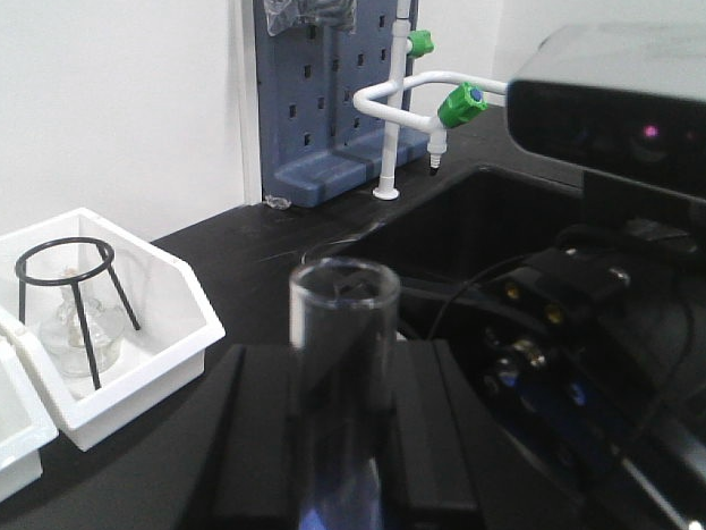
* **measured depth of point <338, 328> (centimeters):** 9.5
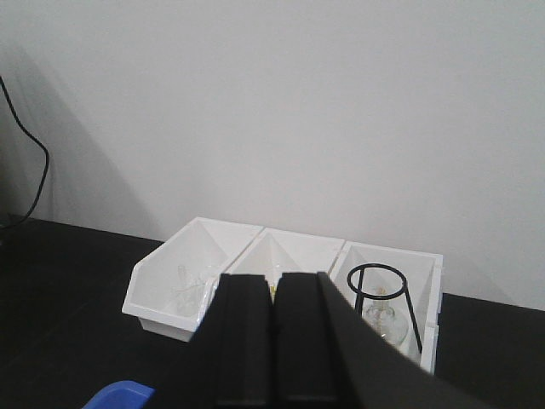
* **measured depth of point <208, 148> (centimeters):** 85.4
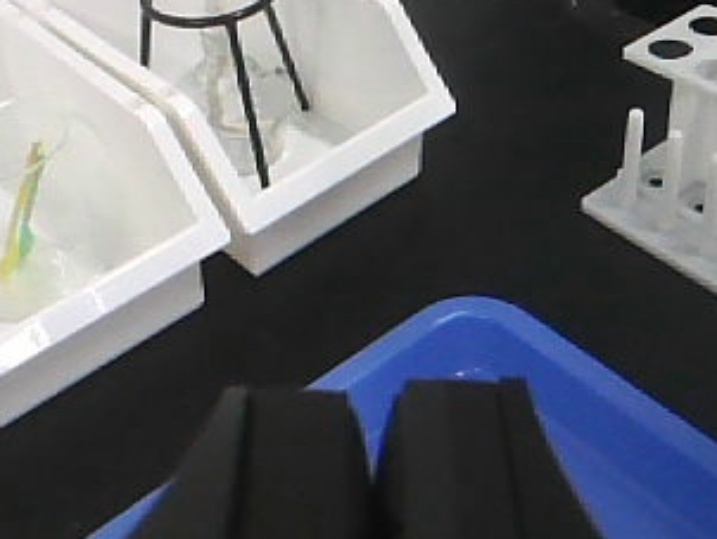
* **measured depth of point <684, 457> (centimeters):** 50.7
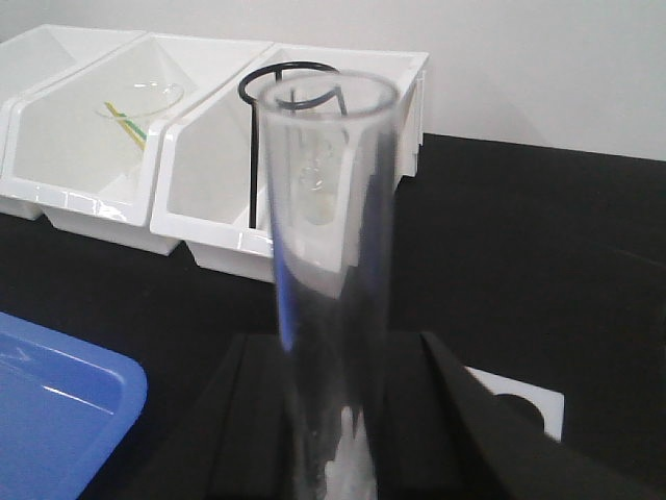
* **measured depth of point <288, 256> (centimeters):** 7.9
